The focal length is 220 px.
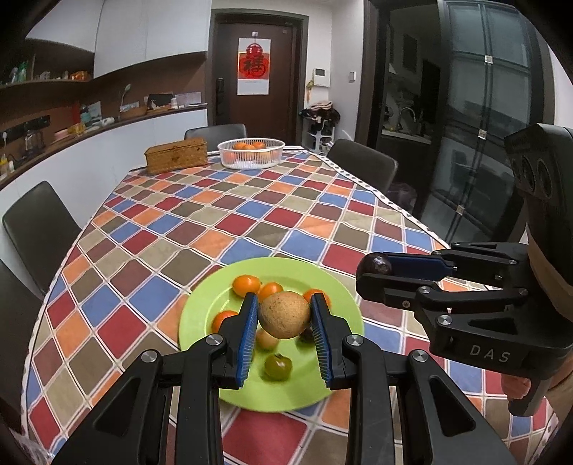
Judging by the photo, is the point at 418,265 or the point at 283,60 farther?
the point at 283,60

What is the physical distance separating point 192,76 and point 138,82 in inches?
20.07

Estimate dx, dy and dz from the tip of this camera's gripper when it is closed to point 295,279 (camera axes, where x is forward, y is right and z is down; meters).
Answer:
(0.178, 0.017, 0.016)

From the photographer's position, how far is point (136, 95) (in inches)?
51.38

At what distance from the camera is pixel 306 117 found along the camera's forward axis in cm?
192.0

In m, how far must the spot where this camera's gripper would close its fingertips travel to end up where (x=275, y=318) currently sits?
0.021

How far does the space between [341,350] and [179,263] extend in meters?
0.328

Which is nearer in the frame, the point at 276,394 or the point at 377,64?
the point at 276,394

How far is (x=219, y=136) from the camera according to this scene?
107.3 centimetres

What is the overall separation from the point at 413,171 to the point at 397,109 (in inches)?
34.09

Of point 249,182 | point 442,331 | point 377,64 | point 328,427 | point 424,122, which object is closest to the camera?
point 442,331

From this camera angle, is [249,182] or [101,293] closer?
[101,293]

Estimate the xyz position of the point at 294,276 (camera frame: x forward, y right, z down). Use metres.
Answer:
(0.311, 0.014, 0.047)

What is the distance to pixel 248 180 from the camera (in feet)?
2.116

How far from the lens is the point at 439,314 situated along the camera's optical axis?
0.272 feet

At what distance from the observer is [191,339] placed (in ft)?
0.707

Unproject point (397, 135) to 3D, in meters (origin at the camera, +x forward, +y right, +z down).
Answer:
(1.842, 1.159, -1.102)

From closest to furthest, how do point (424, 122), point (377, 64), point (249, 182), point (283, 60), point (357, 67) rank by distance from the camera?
point (249, 182), point (377, 64), point (357, 67), point (283, 60), point (424, 122)

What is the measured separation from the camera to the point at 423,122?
2313 mm

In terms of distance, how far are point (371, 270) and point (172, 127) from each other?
1885 millimetres

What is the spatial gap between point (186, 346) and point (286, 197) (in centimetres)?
43.6

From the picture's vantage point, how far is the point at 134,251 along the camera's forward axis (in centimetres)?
35.8

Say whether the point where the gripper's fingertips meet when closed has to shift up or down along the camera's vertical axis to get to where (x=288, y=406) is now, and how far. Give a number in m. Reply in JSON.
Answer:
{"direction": "down", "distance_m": 0.116}

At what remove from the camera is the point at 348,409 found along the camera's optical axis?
172 millimetres

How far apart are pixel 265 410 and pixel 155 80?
2261 mm

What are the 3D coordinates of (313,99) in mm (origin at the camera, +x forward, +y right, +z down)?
(1924, 301, -1484)

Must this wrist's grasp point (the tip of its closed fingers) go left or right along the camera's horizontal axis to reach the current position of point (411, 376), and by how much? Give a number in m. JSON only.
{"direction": "right", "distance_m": 0.045}
